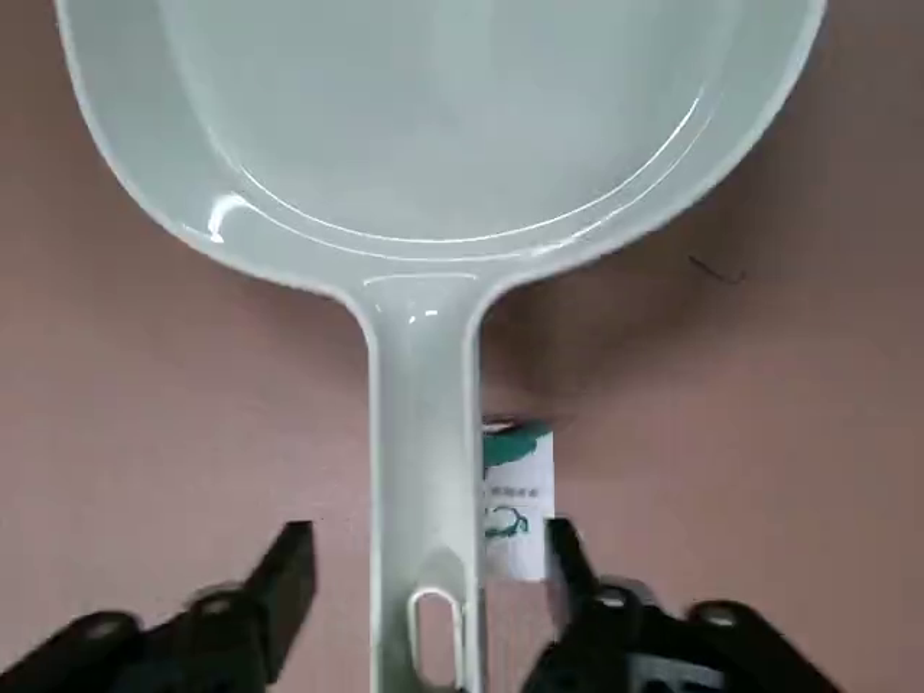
so is the scoop left of the tool tip or what
Yep.
Would the scoop remain out ahead of the end effector after it moves 4 inches forward?
Nope.
